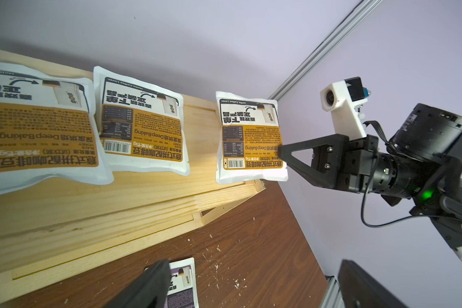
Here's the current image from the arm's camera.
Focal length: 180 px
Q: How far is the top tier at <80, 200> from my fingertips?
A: 156 millimetres, roughly.
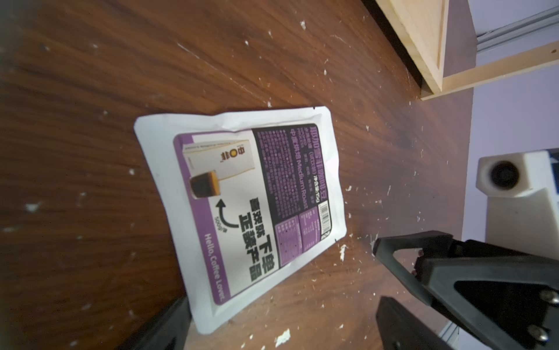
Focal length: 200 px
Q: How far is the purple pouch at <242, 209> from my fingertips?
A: 45 millimetres, roughly.
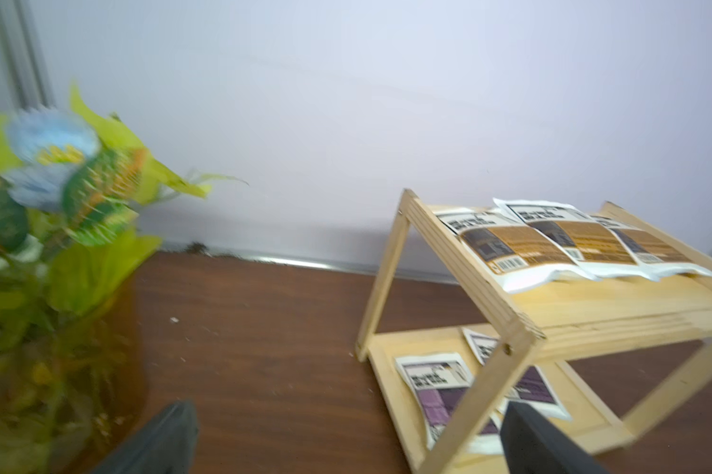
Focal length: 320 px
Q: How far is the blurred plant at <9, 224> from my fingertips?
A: 229 millimetres, roughly.
